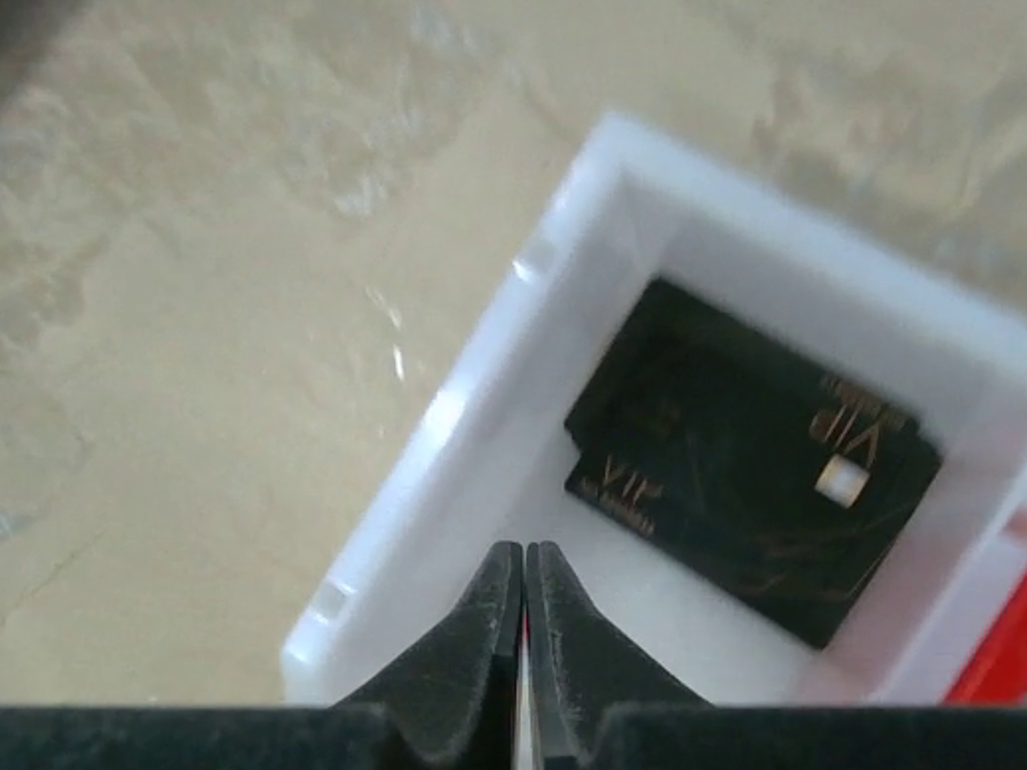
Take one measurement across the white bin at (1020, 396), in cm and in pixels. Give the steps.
Actual size ~ 12.0 cm
Edges: (447, 376), (951, 679)
Size in pixels = sqrt((951 - 447)**2 + (679 - 376)**2) = 588 px
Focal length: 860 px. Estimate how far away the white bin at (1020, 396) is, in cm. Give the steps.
Distance = focal length * actual size / size in pixels = 860 * 12.0 / 588 = 17.6 cm
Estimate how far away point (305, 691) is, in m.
0.203
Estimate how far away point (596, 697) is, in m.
0.082
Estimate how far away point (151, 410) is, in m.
0.292
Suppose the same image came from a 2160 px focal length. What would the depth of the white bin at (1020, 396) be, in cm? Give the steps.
Distance = focal length * actual size / size in pixels = 2160 * 12.0 / 588 = 44.1 cm
